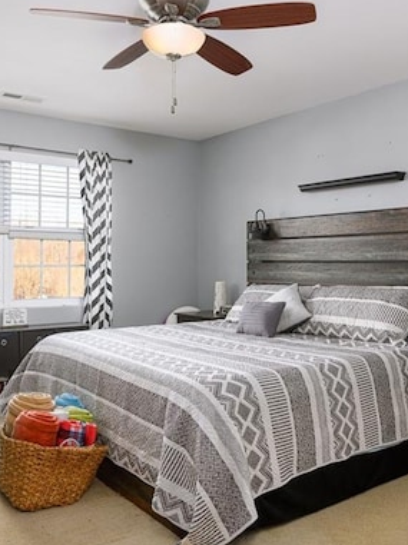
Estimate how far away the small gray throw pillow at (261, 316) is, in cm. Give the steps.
Edge pixels: (238, 319), (280, 319)
Physical size ~ 29.6 cm
Apparent size = 280 - 238 = 42 px
Focal length ~ 550 px
Depth = focal length * physical size / apparent size = 550 * 29.6 / 42 = 387.6 cm
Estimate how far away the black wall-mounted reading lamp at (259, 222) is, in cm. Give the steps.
Edge pixels: (259, 208), (259, 239)
Physical size ~ 29.6 cm
Apparent size = 239 - 208 = 31 px
Depth = focal length * physical size / apparent size = 550 * 29.6 / 31 = 525.2 cm
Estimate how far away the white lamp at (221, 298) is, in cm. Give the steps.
Edge pixels: (222, 280), (220, 315)
Physical size ~ 35.0 cm
Apparent size = sqrt((222 - 220)**2 + (315 - 280)**2) = 35 px
Depth = focal length * physical size / apparent size = 550 * 35.0 / 35 = 550.0 cm
